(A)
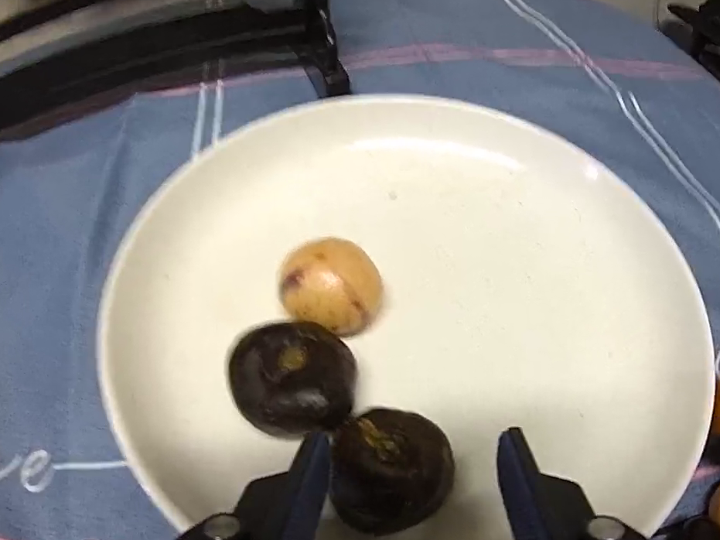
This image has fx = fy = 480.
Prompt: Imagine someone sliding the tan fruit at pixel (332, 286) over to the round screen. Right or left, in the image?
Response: Left.

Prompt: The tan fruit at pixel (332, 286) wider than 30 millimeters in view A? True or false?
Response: True.

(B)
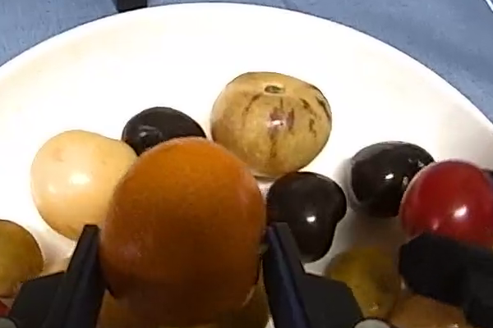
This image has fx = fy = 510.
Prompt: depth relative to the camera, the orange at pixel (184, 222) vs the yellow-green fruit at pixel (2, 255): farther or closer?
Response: Closer.

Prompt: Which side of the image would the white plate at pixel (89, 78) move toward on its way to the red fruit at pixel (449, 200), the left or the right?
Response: Right.

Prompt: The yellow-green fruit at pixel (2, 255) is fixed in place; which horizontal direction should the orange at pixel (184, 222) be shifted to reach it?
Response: Left.

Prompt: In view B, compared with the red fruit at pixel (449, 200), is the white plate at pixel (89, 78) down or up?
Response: Up.

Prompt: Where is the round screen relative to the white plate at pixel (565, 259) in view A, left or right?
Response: Left.

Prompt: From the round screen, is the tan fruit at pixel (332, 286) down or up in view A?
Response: Down.

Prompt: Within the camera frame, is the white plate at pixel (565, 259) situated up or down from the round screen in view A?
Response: Down.

